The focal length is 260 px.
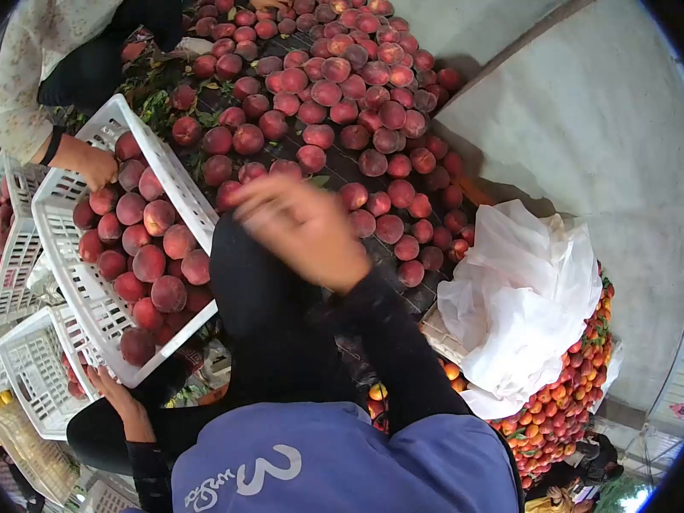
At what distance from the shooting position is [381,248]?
78.1cm

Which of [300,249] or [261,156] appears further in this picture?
[261,156]

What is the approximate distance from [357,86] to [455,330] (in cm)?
69.0

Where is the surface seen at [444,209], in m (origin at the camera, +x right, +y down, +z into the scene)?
(0.328, -0.147, 0.781)

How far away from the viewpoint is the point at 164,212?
1.419 feet

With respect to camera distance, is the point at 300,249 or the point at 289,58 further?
the point at 289,58

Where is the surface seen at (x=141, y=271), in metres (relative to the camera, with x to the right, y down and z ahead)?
(-0.404, 0.032, 0.418)

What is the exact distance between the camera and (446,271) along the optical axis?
0.775m

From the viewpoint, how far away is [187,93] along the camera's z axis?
0.595 m

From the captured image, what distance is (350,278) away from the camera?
24.7 centimetres

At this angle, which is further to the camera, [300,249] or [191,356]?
[191,356]

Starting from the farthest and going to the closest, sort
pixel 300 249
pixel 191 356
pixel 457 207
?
pixel 457 207 > pixel 191 356 > pixel 300 249

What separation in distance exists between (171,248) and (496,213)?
29.77 inches

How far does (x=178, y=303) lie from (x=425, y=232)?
665 millimetres

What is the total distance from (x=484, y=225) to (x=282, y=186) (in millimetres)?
541

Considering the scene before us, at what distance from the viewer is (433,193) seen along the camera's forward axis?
2.517 feet

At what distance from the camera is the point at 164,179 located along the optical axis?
1.148ft

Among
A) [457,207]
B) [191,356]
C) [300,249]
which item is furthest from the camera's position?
[457,207]

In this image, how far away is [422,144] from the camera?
732 millimetres

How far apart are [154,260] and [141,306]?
10.8cm

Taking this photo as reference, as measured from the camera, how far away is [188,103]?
599 millimetres

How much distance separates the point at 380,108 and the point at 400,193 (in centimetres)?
24.9

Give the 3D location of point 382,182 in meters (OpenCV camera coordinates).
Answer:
(0.128, -0.228, 0.785)
